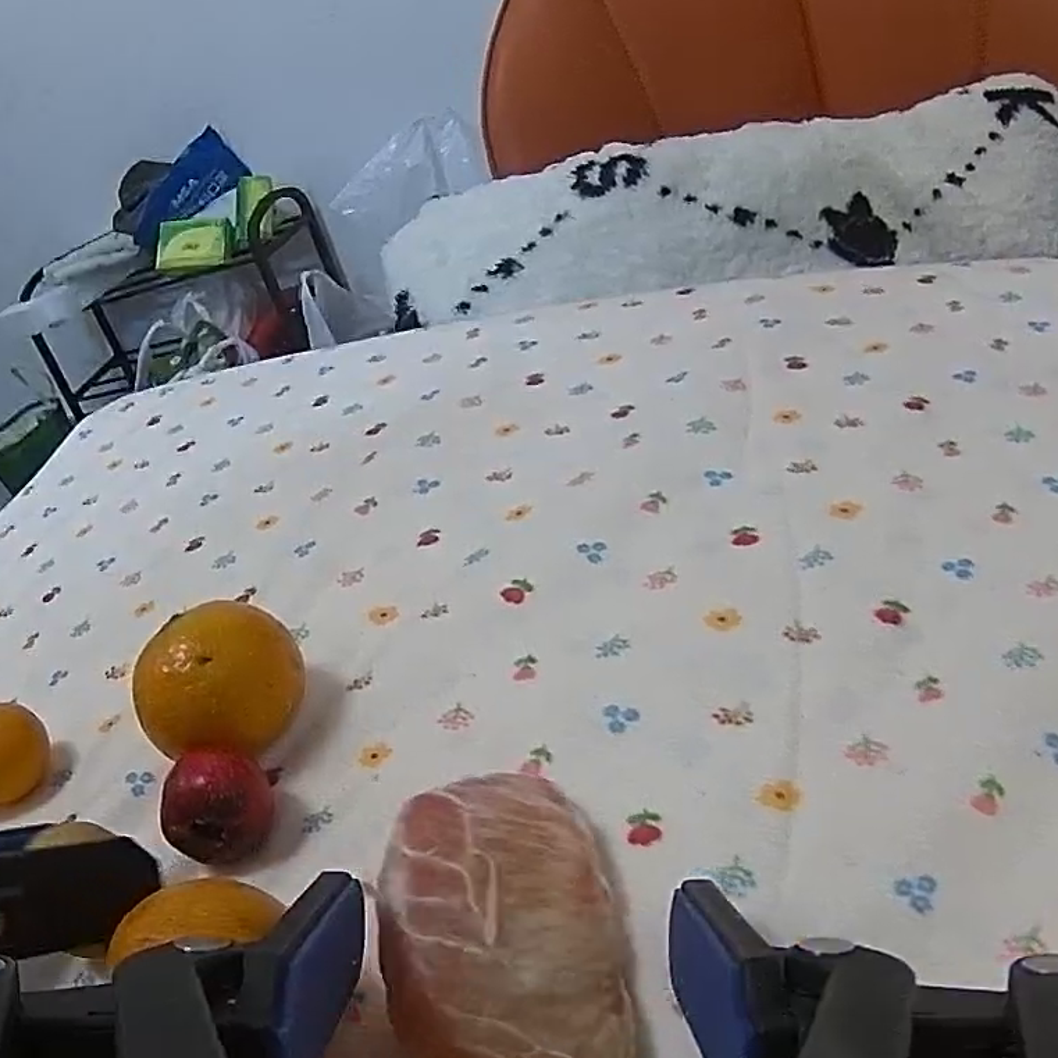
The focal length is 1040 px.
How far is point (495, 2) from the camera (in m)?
1.482
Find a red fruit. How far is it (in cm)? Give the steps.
Pixel: (218, 802)
Edge pixels: (162, 792), (274, 825)
Size in the image = sqrt((274 - 162)**2 + (825 - 792)**2) = 117 px
Real size ~ 2.4 cm
Depth = focal length * real size / size in the image = 1040 * 2.4 / 117 = 21.3 cm
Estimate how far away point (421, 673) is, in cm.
24.2
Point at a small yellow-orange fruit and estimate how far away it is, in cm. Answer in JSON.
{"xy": [3, 755], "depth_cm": 24.2}
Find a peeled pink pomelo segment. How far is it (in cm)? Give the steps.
Pixel: (509, 950)
Edge pixels: (386, 986), (631, 941)
Size in the image = sqrt((631 - 386)**2 + (986 - 941)**2) = 249 px
Real size ~ 3.4 cm
Depth = focal length * real size / size in the image = 1040 * 3.4 / 249 = 14.2 cm
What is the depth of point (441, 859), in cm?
14.2
